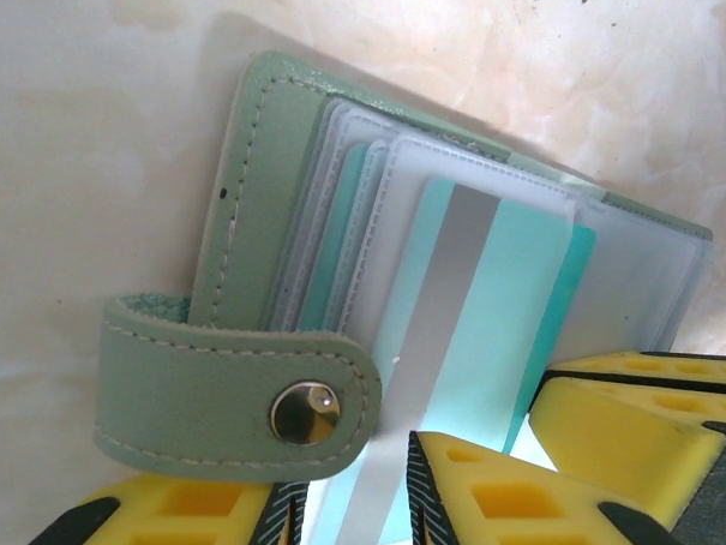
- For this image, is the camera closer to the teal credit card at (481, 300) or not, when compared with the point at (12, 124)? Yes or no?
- No.
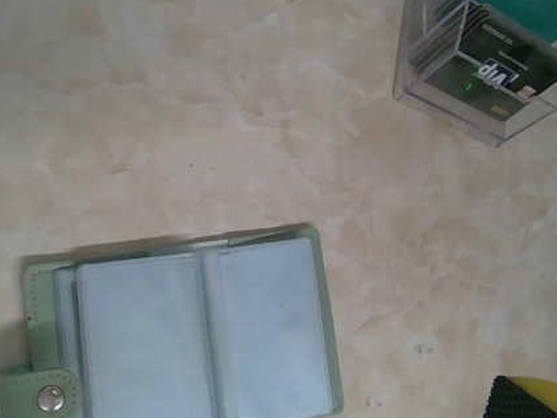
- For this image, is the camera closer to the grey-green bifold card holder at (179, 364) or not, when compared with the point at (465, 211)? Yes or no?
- Yes.
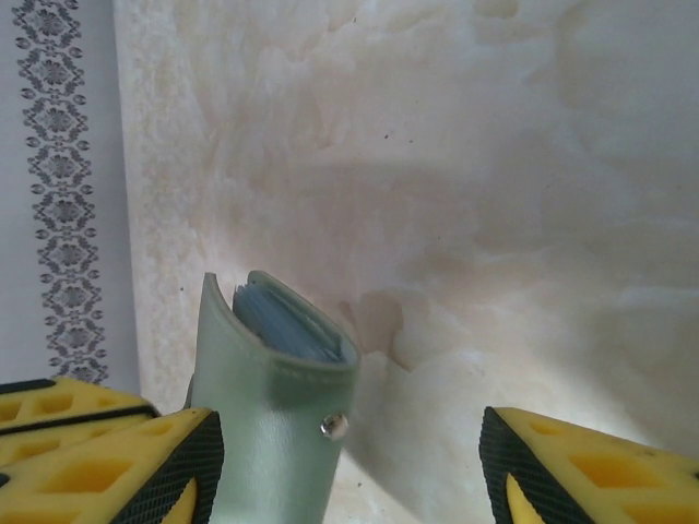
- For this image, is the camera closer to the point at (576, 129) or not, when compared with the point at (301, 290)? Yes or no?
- Yes.
